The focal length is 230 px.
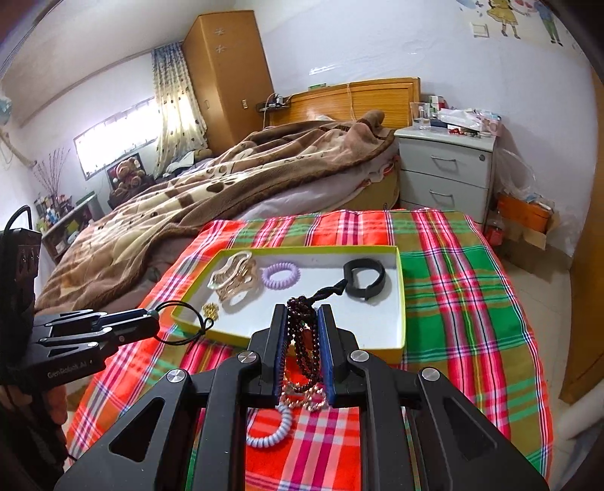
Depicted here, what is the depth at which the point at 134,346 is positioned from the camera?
0.26m

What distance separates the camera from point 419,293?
25.6 centimetres

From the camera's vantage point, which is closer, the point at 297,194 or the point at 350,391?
the point at 350,391

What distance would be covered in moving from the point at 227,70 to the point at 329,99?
102.8 cm

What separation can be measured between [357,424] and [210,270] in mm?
297

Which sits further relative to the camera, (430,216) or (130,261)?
(130,261)

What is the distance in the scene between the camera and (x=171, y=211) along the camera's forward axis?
85.7 cm

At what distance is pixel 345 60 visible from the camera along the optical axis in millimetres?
1172

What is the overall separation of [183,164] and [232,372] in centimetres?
256.8

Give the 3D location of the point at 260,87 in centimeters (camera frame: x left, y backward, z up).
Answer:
(37.5, -176.2, 155.9)

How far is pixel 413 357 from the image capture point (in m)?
0.19

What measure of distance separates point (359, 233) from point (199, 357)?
30.1 cm

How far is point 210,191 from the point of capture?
88.7 cm

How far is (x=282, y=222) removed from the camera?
18.41 inches

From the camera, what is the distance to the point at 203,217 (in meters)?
0.62

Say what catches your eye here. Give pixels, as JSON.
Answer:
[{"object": "dark beaded bracelet", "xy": [302, 336]}, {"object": "black band", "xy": [364, 278]}, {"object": "pale coil tie", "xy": [272, 431]}, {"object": "purple coil tie", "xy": [281, 276]}]

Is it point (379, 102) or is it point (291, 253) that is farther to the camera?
point (379, 102)

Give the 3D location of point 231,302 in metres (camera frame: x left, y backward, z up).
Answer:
(0.096, -0.309, -0.068)
